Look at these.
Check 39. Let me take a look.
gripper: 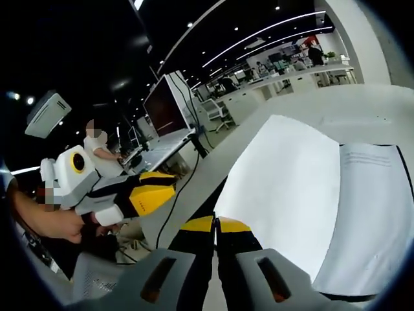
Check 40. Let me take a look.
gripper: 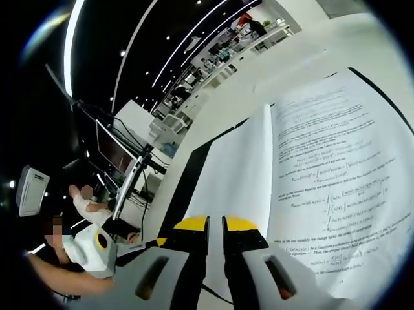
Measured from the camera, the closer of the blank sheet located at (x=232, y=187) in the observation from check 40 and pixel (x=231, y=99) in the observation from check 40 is the blank sheet located at (x=232, y=187) in the observation from check 40.
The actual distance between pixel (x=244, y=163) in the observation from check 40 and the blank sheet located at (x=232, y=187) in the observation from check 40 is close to 4.0 cm.
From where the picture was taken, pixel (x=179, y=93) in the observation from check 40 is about 430.2 cm away.
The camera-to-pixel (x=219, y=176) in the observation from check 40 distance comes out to 24.0 cm.
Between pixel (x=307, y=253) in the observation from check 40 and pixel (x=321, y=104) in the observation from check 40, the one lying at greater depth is pixel (x=321, y=104) in the observation from check 40.
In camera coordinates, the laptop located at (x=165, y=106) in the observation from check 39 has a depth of 51.1 cm.
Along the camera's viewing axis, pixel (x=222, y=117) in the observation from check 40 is 42.2 cm out.
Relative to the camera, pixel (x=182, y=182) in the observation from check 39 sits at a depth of 49.7 cm.
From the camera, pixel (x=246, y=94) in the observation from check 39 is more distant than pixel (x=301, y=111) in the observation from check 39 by 182.7 cm.
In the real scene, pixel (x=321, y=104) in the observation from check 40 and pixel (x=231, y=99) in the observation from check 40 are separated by 38.7 cm, point to point.
